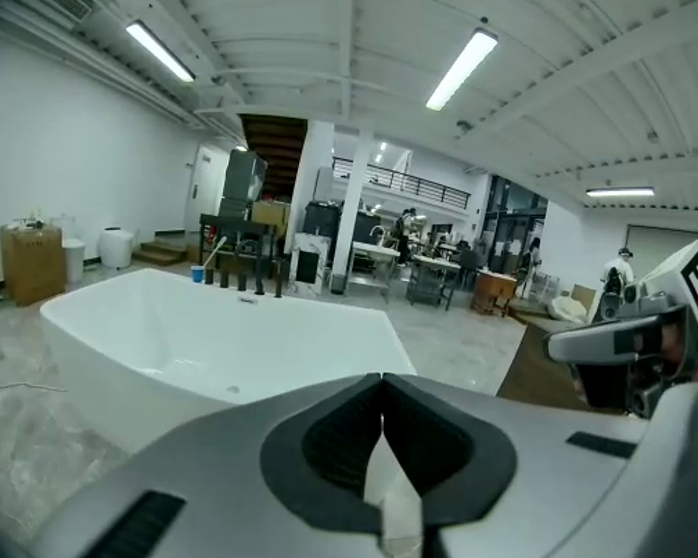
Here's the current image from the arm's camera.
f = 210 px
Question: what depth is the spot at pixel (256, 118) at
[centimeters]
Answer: 317.3 centimeters or so.

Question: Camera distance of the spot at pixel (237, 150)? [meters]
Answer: It's about 3.110 meters away.

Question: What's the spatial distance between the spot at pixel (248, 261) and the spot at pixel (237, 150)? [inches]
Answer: ~76.4 inches

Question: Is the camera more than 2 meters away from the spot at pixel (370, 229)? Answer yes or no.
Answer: Yes.

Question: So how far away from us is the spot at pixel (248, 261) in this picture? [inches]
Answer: Its depth is about 131.6 inches.

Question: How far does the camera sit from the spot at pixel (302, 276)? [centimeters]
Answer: Its depth is about 288.1 centimeters.

